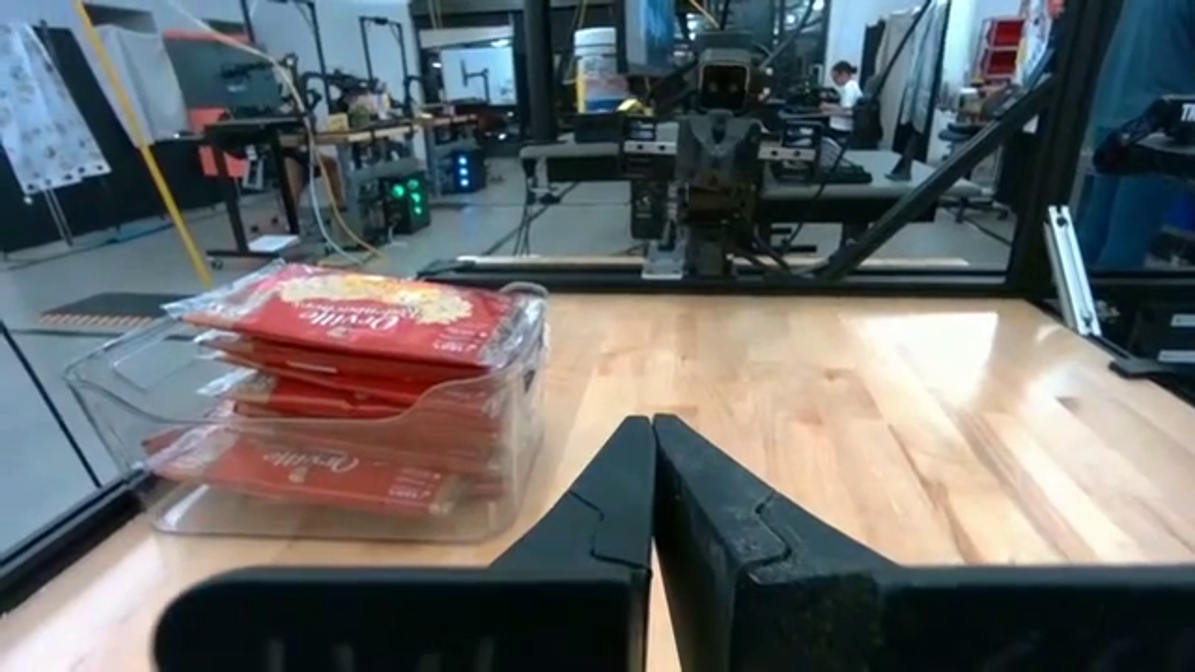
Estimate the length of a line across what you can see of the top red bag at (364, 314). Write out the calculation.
True size ≈ 18.2 cm
Opposite edges: (204, 293), (526, 337)
Apparent size = sqrt((526 - 204)^2 + (337 - 293)^2) = 325 px
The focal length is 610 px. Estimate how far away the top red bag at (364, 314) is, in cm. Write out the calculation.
Distance from the camera = focal length * true size / apparent size = 610 * 18.2 / 325 = 34.2 cm
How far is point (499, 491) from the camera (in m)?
0.358
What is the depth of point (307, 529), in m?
0.350
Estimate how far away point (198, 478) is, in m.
0.337
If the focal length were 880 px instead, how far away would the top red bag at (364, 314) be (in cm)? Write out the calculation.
Distance from the camera = focal length * true size / apparent size = 880 * 18.2 / 325 = 49.3 cm
